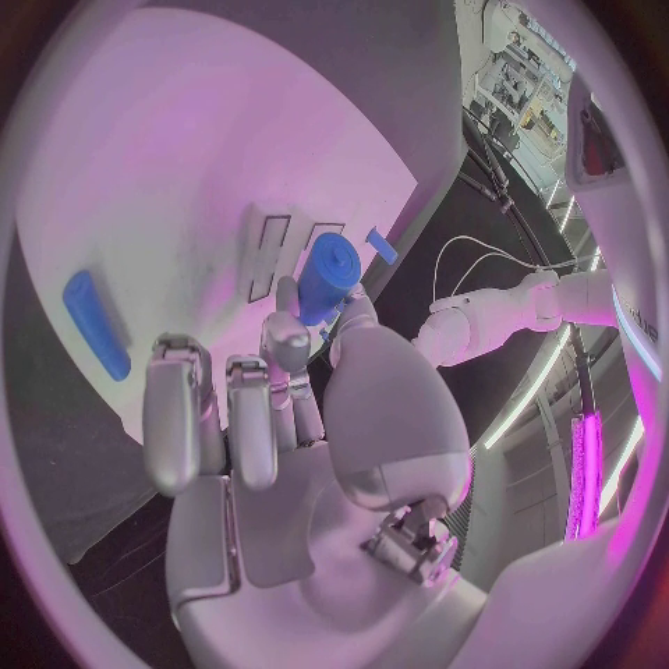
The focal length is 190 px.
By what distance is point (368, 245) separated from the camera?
0.831 ft

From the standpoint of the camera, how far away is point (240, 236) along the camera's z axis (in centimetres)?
9.4

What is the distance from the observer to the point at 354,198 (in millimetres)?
155

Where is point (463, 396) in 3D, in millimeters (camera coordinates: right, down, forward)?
(754, 281, 865)

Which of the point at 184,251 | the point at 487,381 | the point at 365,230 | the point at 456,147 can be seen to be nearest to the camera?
the point at 184,251

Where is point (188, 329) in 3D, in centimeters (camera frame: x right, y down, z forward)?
(-9.1, -0.2, 10.3)

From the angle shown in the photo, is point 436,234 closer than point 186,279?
No

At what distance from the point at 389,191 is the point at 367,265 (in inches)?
5.21

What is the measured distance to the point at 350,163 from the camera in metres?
0.120

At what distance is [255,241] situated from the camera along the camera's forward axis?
3.89 inches

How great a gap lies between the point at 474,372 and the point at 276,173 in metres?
1.119

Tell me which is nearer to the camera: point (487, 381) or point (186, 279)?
point (186, 279)

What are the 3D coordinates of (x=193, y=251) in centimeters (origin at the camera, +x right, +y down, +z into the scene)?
(-6.7, -3.3, 7.6)

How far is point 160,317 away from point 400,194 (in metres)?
0.284

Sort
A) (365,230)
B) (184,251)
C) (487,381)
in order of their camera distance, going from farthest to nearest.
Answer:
(487,381) → (365,230) → (184,251)

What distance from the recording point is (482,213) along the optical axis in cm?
46.5

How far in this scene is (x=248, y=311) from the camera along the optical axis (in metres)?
0.147

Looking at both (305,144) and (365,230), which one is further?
(365,230)

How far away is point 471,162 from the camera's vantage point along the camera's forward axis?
1.477ft

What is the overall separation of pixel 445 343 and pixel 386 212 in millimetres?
206

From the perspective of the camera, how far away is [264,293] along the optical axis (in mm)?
129

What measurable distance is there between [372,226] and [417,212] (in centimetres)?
22.5

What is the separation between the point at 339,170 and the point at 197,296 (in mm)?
117
